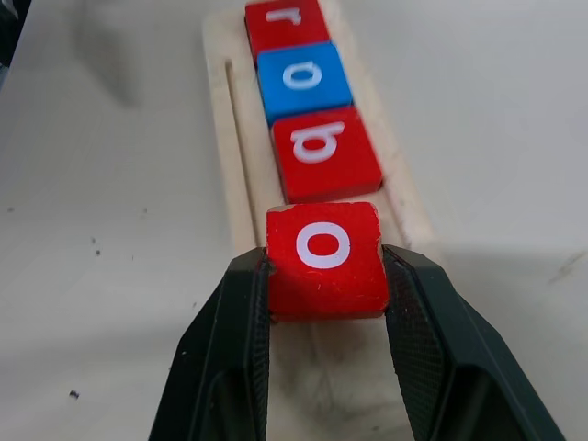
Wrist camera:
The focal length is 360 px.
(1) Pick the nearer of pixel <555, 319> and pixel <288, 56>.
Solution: pixel <555, 319>
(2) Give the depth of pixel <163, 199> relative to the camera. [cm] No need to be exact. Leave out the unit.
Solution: 12
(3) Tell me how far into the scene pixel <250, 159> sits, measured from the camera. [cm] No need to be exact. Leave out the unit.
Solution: 12
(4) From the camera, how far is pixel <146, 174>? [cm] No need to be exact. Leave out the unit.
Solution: 13
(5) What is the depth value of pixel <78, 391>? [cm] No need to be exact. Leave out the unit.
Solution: 10
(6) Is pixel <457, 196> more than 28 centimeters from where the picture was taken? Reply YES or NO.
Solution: NO
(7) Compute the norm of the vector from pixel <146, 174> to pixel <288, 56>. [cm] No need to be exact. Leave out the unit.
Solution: 7
